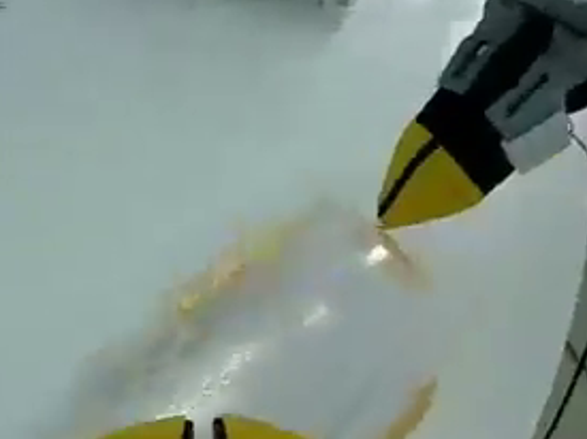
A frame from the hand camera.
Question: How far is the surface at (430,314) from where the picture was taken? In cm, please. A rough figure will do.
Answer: approx. 34 centimeters

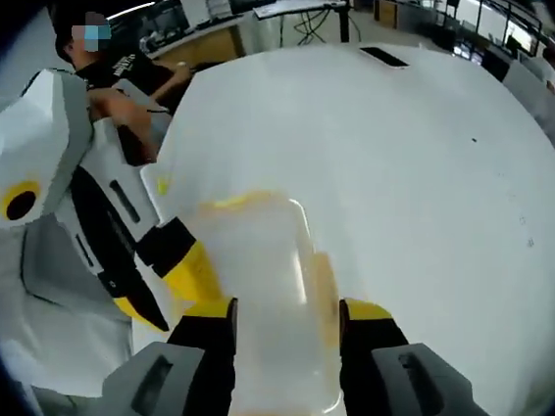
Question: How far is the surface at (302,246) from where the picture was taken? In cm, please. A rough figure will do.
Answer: approx. 21 centimeters

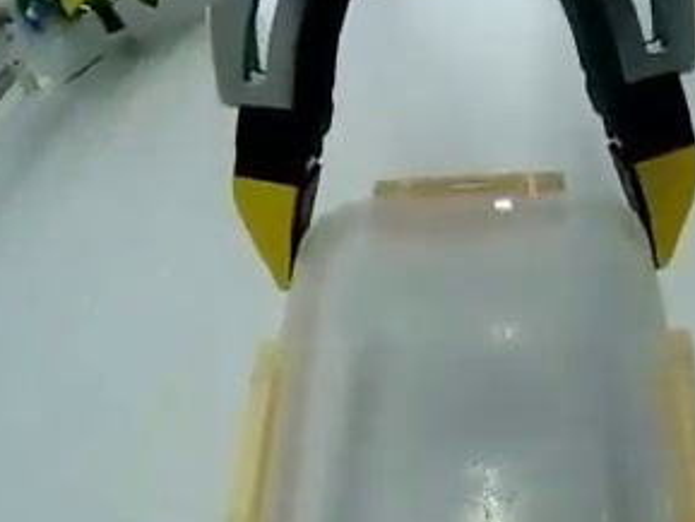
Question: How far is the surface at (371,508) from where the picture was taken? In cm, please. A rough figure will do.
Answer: approx. 14 centimeters

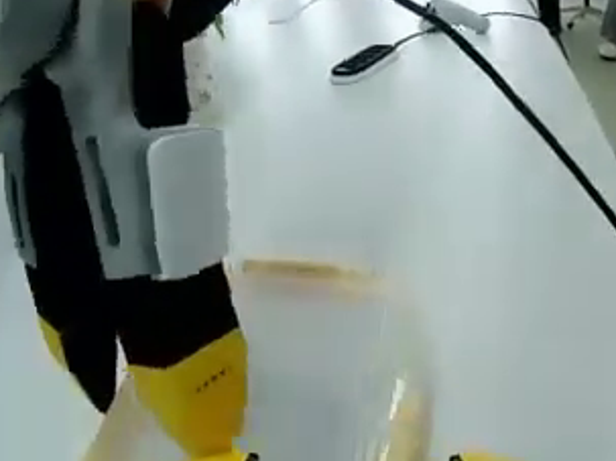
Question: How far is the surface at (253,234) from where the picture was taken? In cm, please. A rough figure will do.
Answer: approx. 34 centimeters

